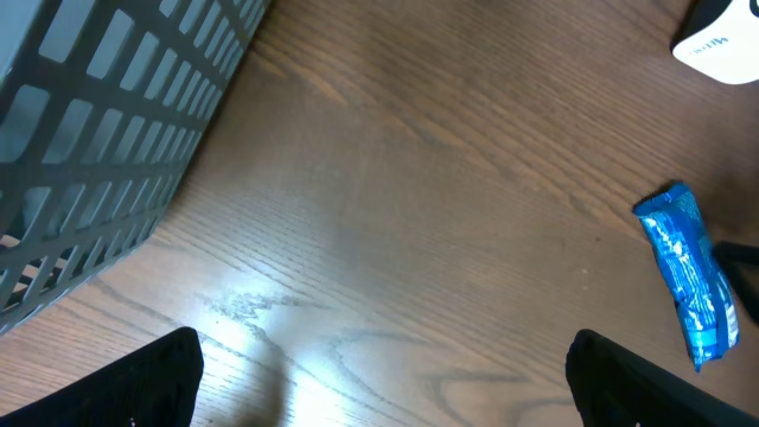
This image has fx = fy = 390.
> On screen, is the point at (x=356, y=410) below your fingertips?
yes
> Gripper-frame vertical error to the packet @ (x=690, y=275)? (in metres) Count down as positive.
0.157
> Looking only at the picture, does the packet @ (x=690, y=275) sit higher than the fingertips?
yes
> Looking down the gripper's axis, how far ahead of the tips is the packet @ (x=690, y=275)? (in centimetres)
25.4
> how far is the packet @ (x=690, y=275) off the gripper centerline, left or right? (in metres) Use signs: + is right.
0.317
